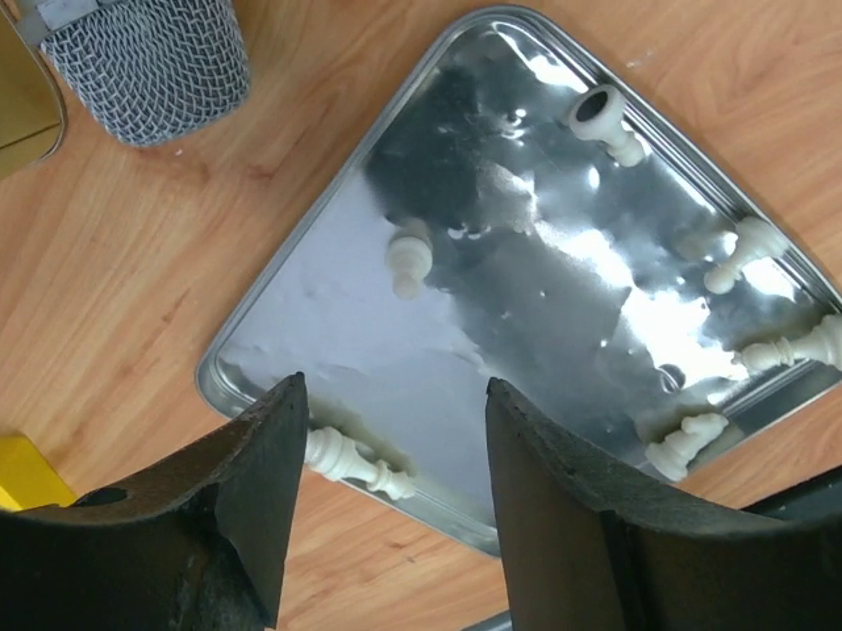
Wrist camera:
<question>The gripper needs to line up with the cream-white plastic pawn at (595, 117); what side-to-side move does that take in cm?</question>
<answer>5.3 centimetres to the right</answer>
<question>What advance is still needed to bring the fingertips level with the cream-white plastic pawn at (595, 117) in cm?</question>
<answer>5.9 centimetres</answer>
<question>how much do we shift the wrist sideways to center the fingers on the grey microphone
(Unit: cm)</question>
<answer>5.4 centimetres to the left</answer>
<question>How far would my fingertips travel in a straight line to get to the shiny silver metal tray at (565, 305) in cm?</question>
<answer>8.3 centimetres</answer>
